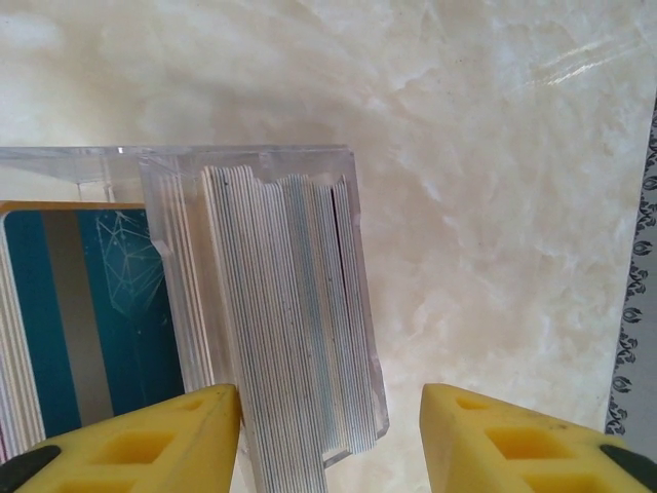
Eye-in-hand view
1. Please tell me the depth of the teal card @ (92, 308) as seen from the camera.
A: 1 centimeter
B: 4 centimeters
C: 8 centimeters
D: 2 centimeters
C: 8 centimeters
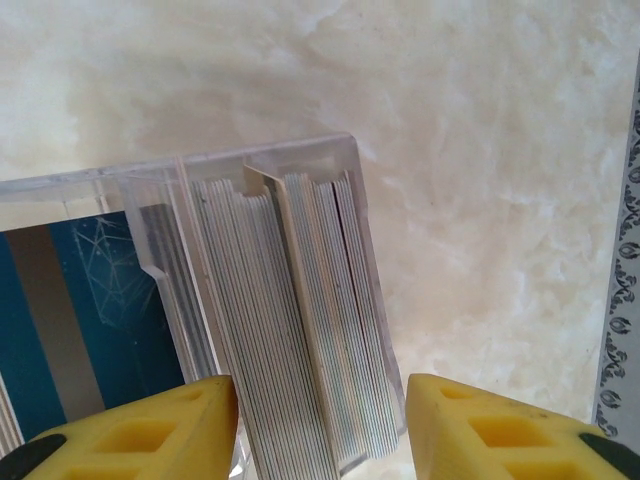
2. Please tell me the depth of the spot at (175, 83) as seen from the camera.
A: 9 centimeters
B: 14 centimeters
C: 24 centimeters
B: 14 centimeters
